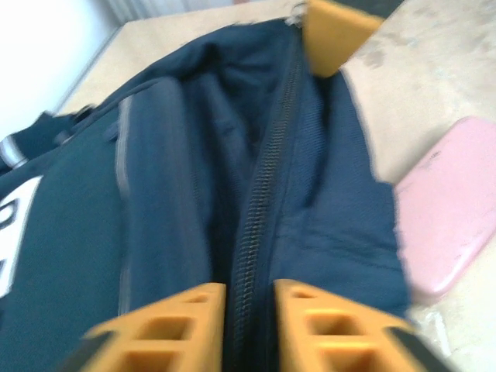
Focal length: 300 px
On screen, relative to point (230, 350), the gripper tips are higher.
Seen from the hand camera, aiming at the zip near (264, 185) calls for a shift up.
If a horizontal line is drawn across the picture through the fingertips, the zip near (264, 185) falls above it.
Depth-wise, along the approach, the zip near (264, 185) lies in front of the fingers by 0.02 m.
